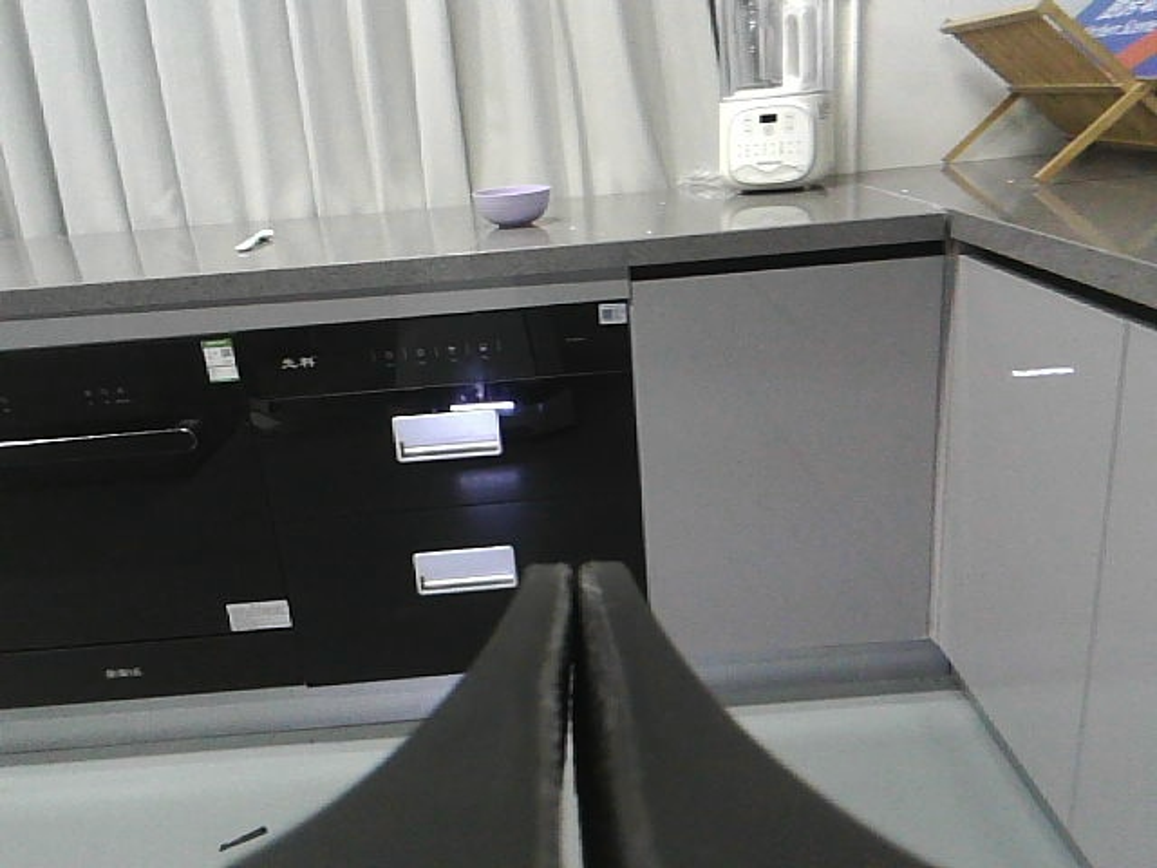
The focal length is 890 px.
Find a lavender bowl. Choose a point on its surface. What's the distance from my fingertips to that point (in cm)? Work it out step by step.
Where the fingertips would meet: at (577, 628), depth ~ 12.0 cm
Lavender bowl: at (510, 203), depth ~ 146.0 cm
Forward = object depth - fingertip depth = 146.0 - 12.0 = 134.0 cm
Right of the fingertips ~ -10.7 cm
Down from the fingertips ~ -36.0 cm
Straight-line distance = sqrt(forward**2 + right**2 + down**2) = sqrt(134.0**2 + (-10.7)**2 + (-36.0)**2) = 139.2 cm
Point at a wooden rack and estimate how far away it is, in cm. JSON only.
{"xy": [1049, 75], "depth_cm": 154.9}
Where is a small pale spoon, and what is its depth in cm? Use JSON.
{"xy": [255, 241], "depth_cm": 153.1}
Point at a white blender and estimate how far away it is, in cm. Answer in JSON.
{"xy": [778, 100], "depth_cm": 157.7}
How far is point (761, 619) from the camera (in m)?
1.509
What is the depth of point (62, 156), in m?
1.865
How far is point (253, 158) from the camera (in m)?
1.861
